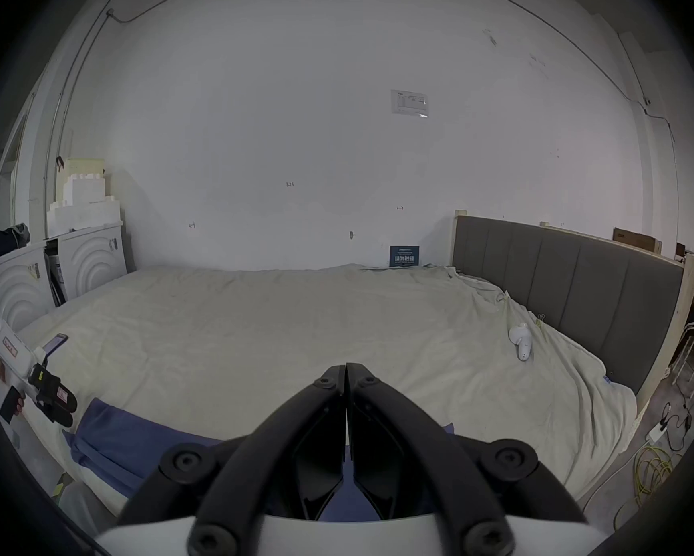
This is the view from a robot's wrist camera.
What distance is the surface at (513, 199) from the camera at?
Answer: about 119.7 centimeters
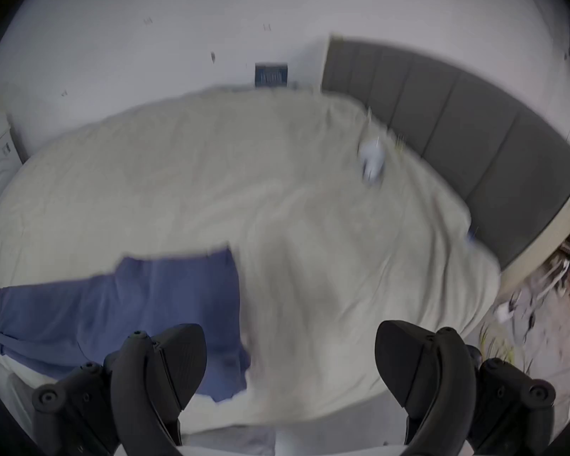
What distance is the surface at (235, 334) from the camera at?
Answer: about 21.3 centimeters
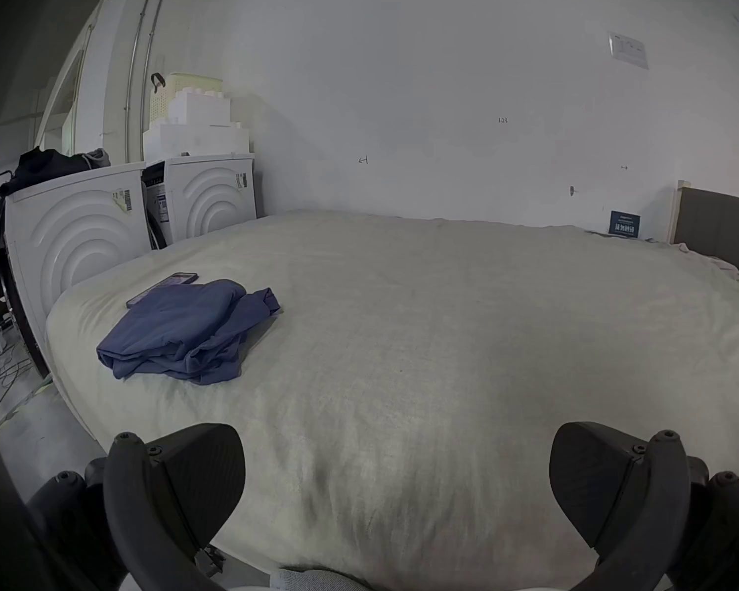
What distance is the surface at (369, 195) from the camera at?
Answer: about 129.0 centimeters
